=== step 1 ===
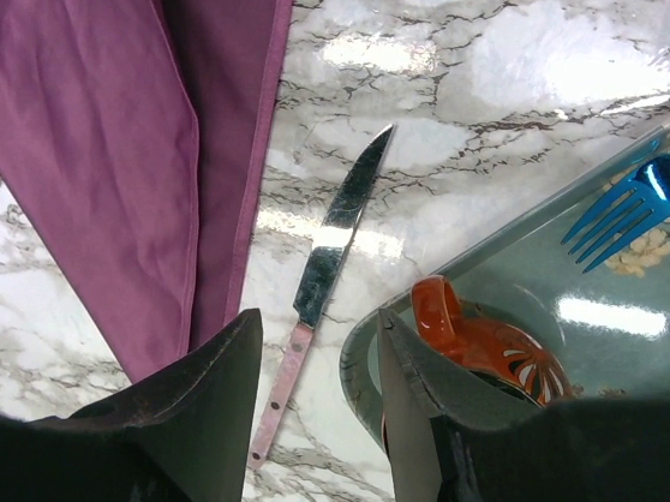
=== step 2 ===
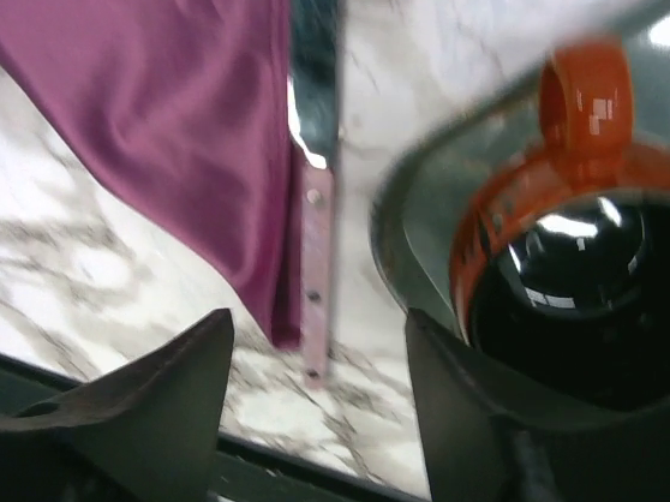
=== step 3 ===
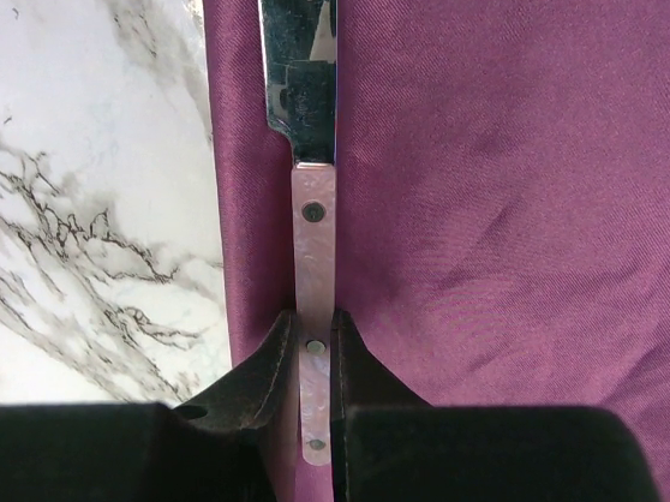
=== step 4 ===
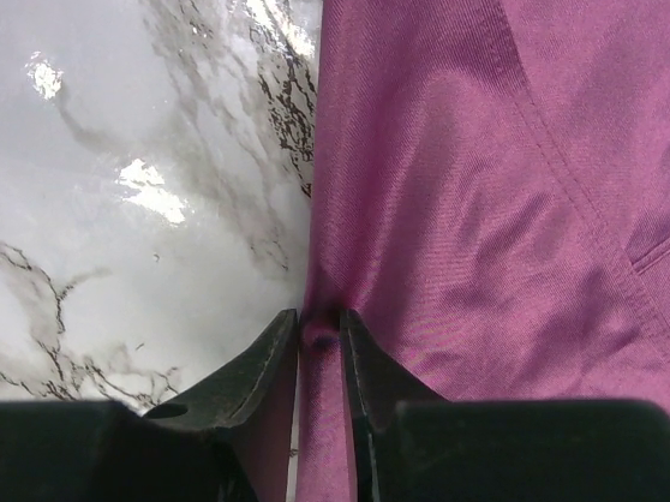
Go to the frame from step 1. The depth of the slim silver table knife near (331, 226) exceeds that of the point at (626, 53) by 6 cm.
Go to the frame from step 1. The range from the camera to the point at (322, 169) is 24 cm.
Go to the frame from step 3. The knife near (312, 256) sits 13 cm from the camera.
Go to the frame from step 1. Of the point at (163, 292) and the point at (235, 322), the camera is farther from the point at (163, 292).
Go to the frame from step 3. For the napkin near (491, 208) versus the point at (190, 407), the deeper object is the napkin near (491, 208).
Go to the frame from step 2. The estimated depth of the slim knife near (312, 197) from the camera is 19 cm.
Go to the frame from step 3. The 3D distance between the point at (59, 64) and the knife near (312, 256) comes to 9 cm.
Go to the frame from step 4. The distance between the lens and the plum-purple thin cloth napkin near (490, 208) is 14 cm.
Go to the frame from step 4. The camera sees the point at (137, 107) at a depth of 13 cm.
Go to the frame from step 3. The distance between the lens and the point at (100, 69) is 13 cm.
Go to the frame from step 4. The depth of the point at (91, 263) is 14 cm.
